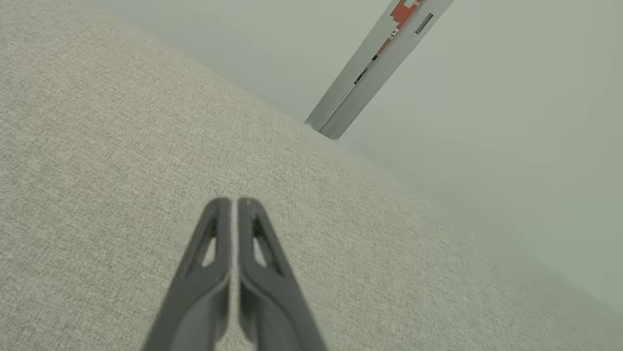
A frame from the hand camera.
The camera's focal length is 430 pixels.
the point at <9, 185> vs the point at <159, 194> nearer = point at <9, 185>
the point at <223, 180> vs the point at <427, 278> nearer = point at <223, 180>
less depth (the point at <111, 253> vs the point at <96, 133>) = point at <111, 253>
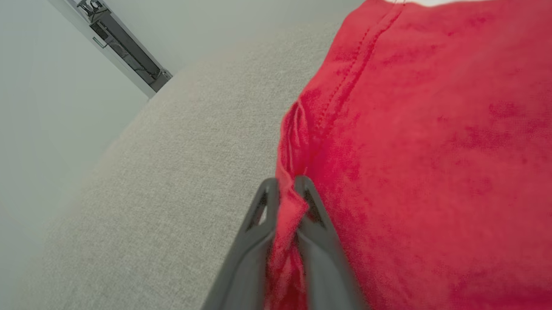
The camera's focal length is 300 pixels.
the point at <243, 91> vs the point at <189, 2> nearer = point at <243, 91>
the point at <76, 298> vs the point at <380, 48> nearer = point at <380, 48>
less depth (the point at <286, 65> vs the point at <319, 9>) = point at <286, 65>
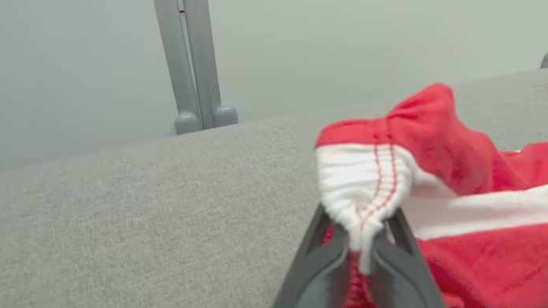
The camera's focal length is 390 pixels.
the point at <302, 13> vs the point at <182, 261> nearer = point at <182, 261>
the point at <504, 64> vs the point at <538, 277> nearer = point at <538, 277>
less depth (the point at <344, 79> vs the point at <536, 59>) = point at <344, 79>
